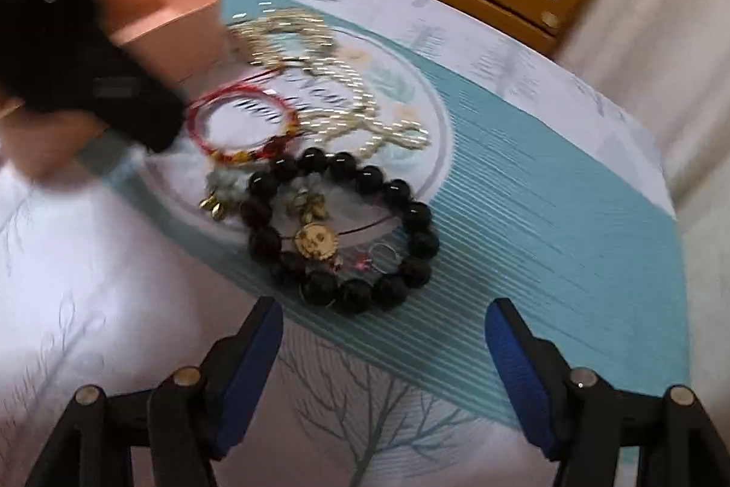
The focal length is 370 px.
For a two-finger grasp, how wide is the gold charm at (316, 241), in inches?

Around 0.8 inches.

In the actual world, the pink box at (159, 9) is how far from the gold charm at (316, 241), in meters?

Around 0.254 meters.

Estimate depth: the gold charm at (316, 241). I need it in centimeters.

Around 16.3 centimeters.

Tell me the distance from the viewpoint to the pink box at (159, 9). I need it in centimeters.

Around 23.8 centimeters.

